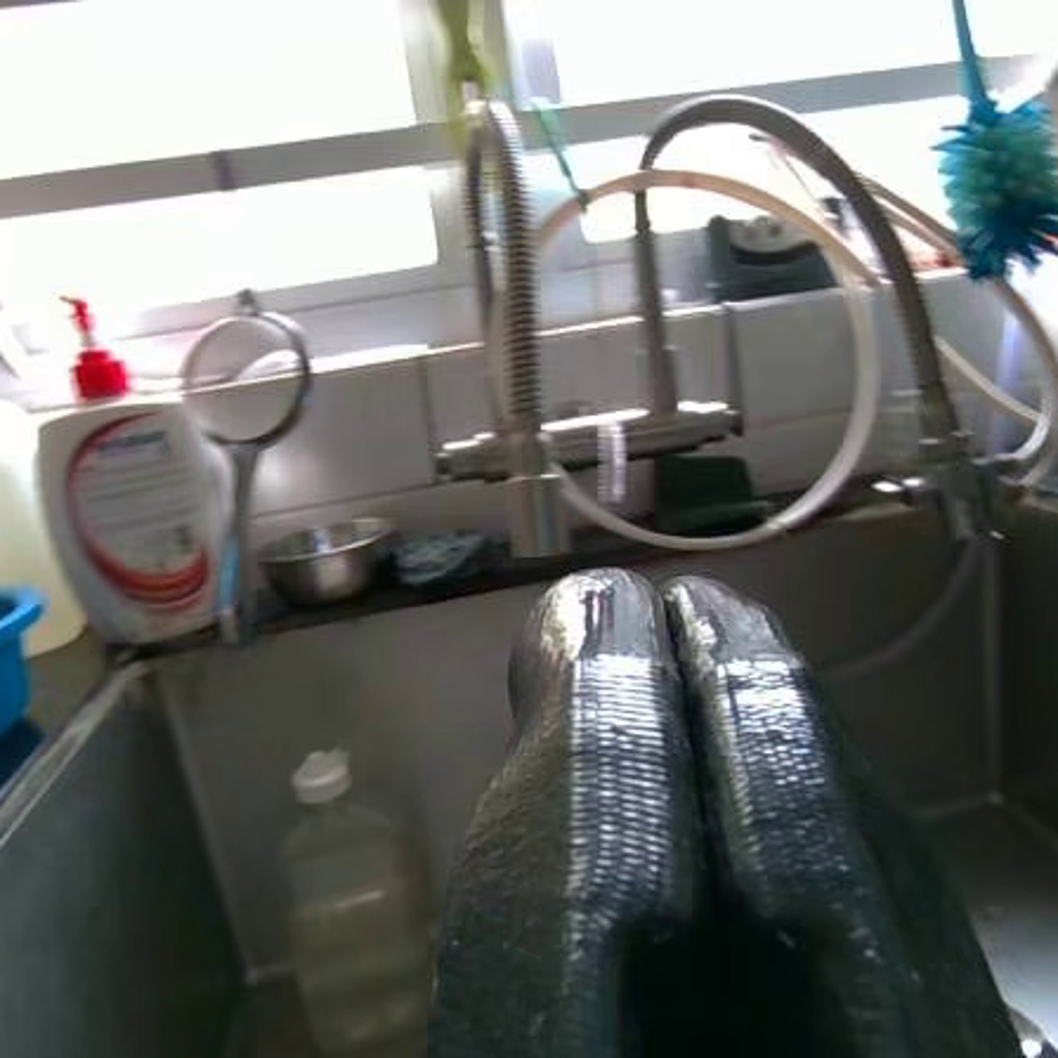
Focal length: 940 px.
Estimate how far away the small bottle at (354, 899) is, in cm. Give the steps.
Physical span ≈ 7.3 cm
Endpoints: (291, 906), (420, 892)
Span in the image = √((420 − 291)² + (906 − 892)²) = 130 px
Depth = focal length × physical span ÷ span in the image = 940 × 7.3 ÷ 130 = 52.8 cm
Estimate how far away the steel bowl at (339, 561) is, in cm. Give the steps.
Physical span ≈ 7.0 cm
Endpoints: (269, 576), (389, 551)
Span in the image = √((389 − 269)² + (576 − 551)²) = 123 px
Depth = focal length × physical span ÷ span in the image = 940 × 7.0 ÷ 123 = 53.5 cm
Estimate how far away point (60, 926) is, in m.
0.37
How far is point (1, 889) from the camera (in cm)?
33.7
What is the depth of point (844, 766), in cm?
6.5
